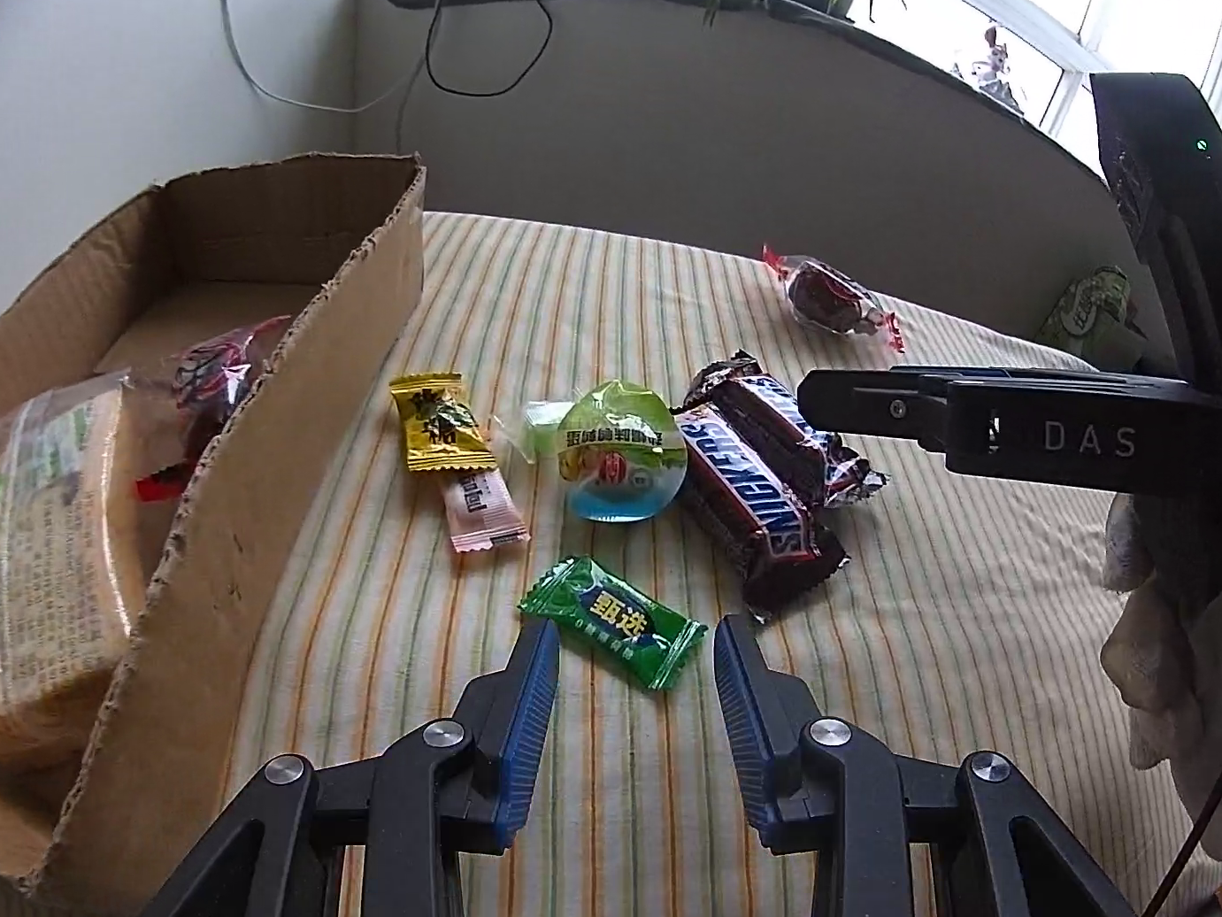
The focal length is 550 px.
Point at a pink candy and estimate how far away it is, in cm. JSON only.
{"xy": [483, 512], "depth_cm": 15.5}
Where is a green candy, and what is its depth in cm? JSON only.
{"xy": [611, 620], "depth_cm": 14.1}
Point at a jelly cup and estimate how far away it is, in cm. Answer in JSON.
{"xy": [615, 454], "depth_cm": 16.0}
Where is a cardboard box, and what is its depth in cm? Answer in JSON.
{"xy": [292, 396], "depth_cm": 11.1}
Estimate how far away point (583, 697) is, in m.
0.13
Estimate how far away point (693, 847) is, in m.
0.11
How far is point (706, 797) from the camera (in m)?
0.12
